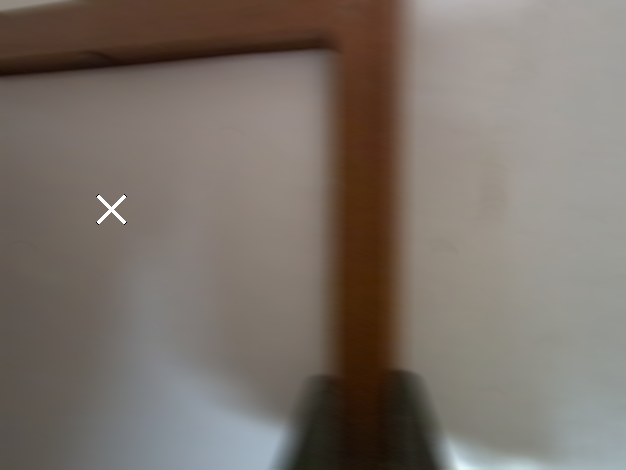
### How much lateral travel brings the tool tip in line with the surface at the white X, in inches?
3 inches to the left.

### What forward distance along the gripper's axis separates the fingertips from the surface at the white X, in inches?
2 inches.

